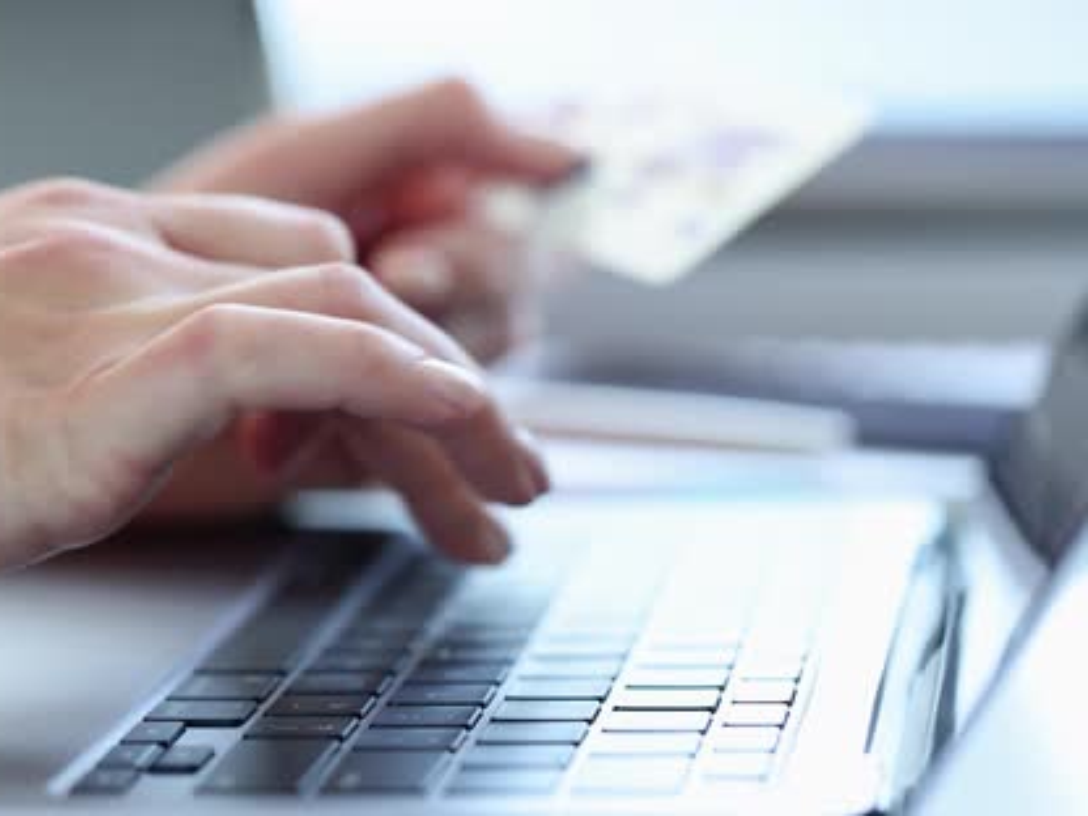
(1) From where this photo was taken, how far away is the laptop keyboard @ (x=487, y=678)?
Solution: Somewhere near 508mm.
